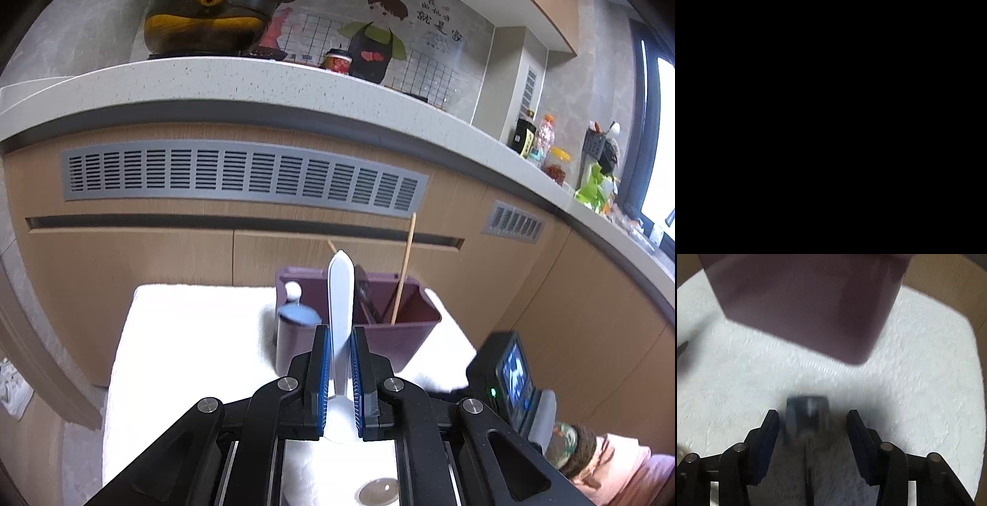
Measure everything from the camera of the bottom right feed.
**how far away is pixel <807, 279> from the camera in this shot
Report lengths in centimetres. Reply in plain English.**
I'd say 9.1 centimeters.

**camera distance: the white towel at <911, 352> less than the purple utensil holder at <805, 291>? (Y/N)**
N.

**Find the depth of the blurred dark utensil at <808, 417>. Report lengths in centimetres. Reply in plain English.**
Depth: 12.0 centimeters.

